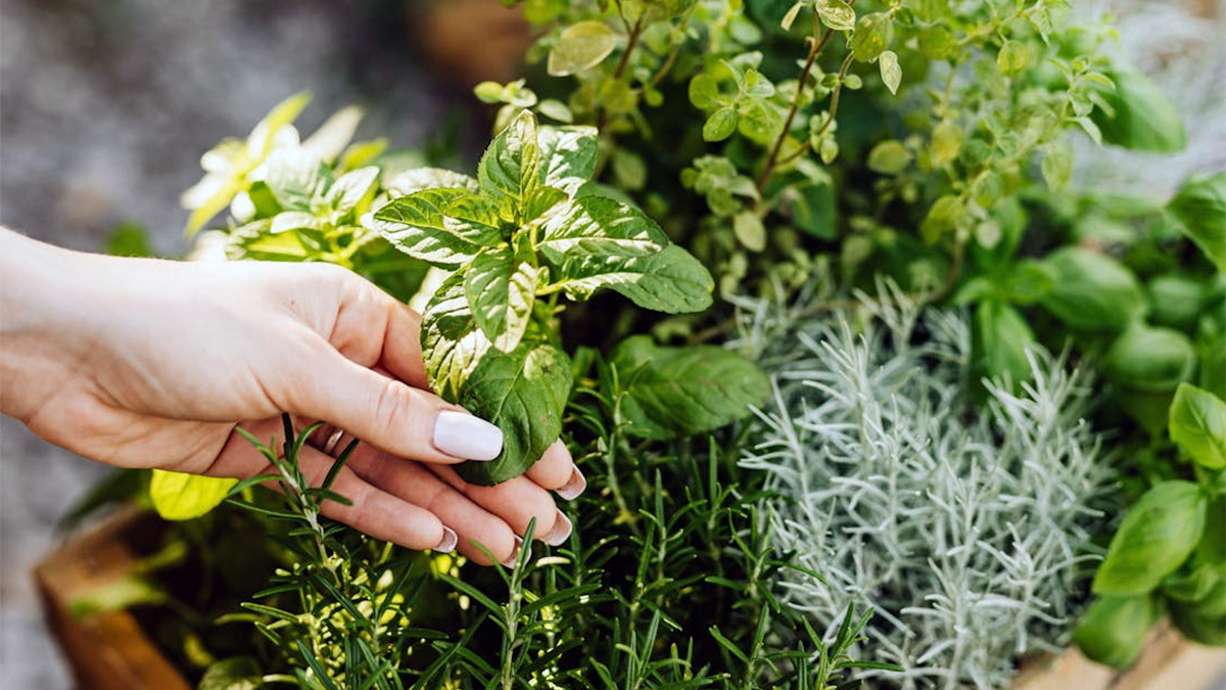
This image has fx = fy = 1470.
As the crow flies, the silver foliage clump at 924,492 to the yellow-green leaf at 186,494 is 24.5 centimetres.
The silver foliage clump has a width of 15.3 centimetres.
